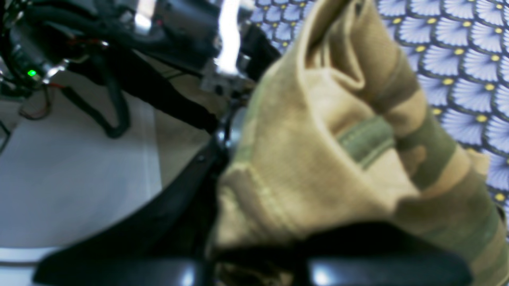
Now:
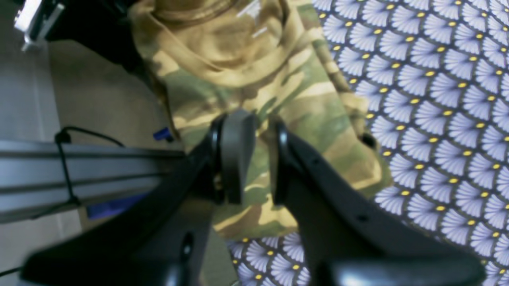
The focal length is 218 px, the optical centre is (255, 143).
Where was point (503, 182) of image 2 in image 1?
out of view
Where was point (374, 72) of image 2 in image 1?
[499, 134]
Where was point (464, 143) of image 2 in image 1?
out of view
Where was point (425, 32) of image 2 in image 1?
out of view
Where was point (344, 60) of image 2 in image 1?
[447, 121]
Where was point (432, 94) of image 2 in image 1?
out of view
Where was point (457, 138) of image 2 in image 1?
out of view
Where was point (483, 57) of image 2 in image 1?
out of view
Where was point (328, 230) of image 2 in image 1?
on the gripper
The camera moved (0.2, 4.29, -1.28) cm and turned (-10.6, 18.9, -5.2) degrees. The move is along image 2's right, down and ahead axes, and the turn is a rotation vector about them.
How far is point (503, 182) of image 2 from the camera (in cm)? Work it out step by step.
In image 1: out of view, so can't triangulate
Estimated depth ≈ 18.3 cm
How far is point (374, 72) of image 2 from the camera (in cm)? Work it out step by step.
In image 1: (499, 134)
Lens distortion: too large to triangulate
Estimated depth ≈ 21.1 cm
